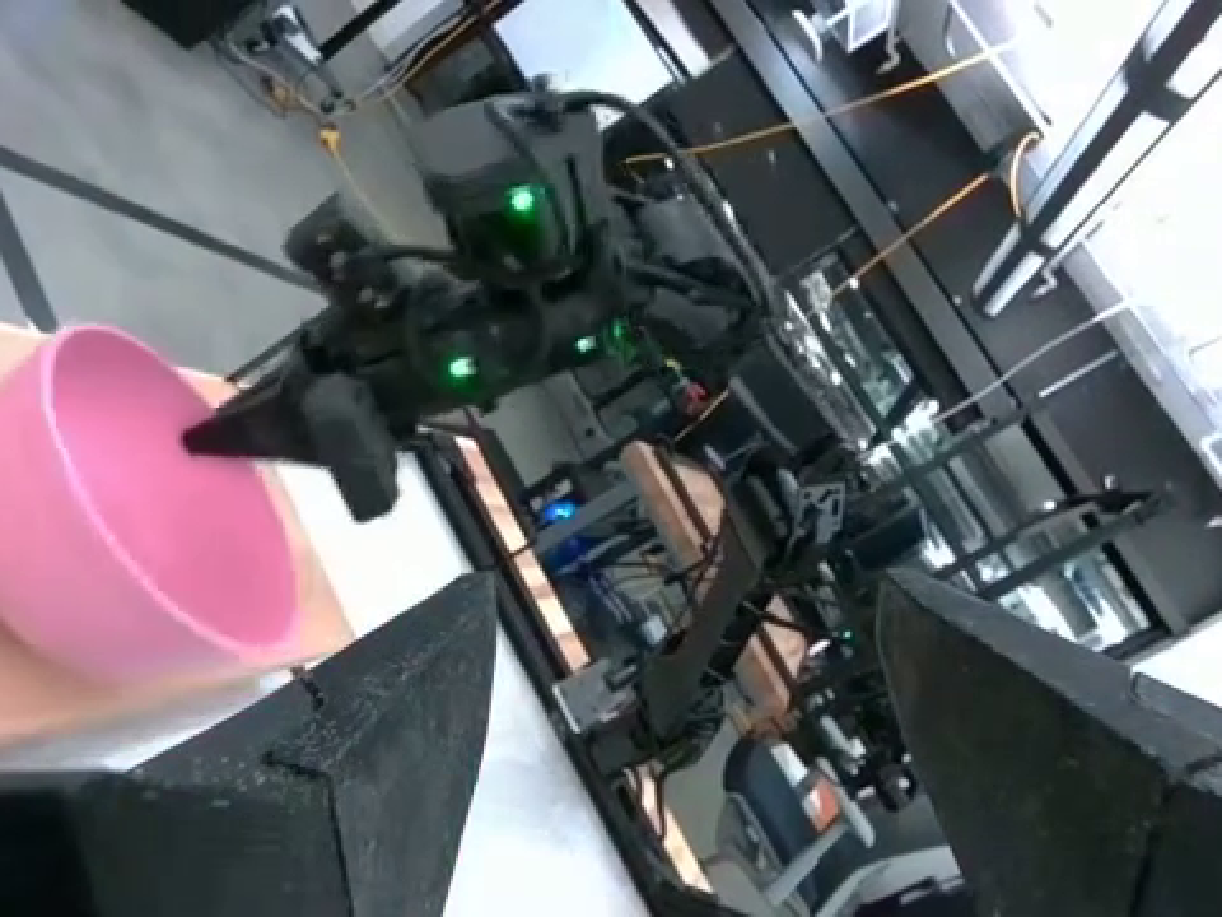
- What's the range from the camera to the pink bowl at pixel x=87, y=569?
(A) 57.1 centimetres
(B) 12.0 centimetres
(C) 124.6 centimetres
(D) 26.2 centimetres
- D
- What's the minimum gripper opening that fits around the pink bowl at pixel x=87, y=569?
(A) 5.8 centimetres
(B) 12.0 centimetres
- B
